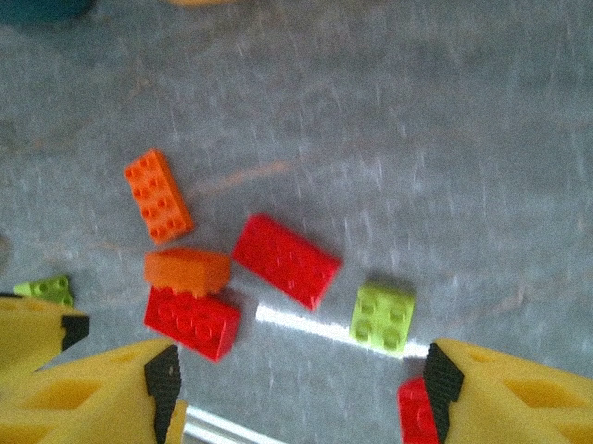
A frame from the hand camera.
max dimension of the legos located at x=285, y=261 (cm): 6.3
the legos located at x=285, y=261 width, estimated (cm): 3.4
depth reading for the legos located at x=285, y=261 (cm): 21.9
